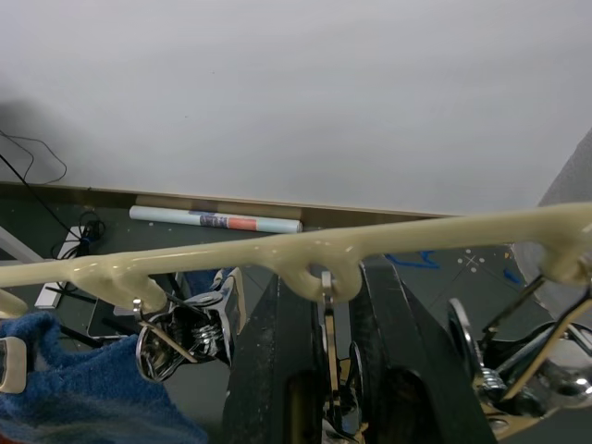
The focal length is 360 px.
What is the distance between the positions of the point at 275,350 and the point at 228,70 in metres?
0.819

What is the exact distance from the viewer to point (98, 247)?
1.168 metres

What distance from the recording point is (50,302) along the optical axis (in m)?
1.004

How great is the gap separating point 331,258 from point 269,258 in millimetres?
12

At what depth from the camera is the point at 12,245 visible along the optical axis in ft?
3.215

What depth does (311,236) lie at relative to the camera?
0.225ft

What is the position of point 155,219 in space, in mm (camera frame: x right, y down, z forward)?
(-474, -6, 1202)

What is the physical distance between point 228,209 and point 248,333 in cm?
111.6

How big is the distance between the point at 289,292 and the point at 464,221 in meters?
0.036

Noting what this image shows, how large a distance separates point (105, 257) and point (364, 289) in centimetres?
5.4

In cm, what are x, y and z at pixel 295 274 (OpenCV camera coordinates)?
(0.0, 1.0, 6.9)

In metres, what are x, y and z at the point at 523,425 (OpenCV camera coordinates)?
(0.051, 0.046, 0.081)

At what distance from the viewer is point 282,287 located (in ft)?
0.245

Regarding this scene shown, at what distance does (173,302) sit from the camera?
78 millimetres

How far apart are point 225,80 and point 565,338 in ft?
2.713

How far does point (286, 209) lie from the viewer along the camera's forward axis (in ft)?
3.666

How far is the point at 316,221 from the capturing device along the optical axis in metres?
1.138

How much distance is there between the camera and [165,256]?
7.2cm
